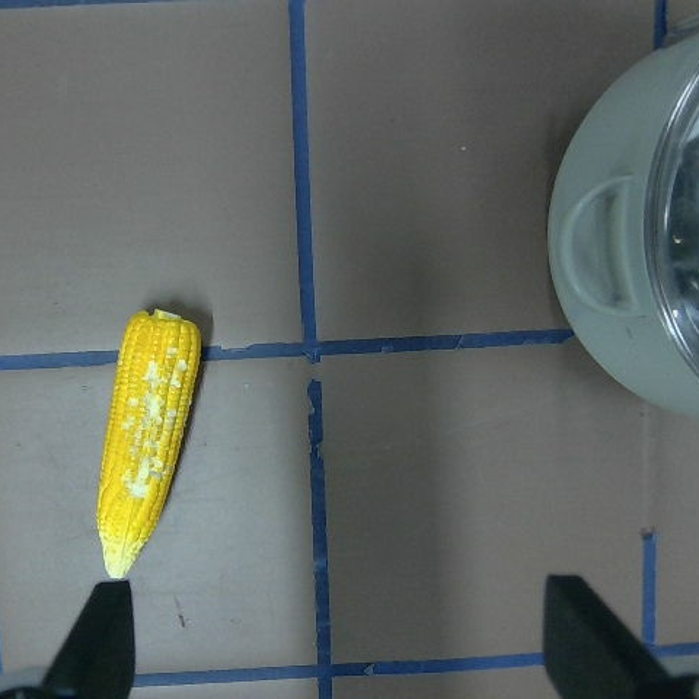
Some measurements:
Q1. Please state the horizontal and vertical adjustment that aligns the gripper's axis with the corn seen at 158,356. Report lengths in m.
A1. Move the gripper 0.091 metres to the left and 0.025 metres up.

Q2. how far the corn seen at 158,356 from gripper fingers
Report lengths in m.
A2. I estimate 0.282 metres.

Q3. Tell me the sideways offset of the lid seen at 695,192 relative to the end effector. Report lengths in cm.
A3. 24.5 centimetres to the right, approximately.

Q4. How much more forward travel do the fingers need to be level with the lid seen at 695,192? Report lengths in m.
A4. 0.280 metres ahead.

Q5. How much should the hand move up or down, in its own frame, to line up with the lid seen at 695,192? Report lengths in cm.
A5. In the tool frame, the vertical correction needed to align with the lid seen at 695,192 is 12.7 centimetres up.

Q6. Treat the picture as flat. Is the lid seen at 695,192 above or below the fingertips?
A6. In the picture, the lid seen at 695,192 is above the fingertips.

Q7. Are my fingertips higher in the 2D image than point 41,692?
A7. Yes.

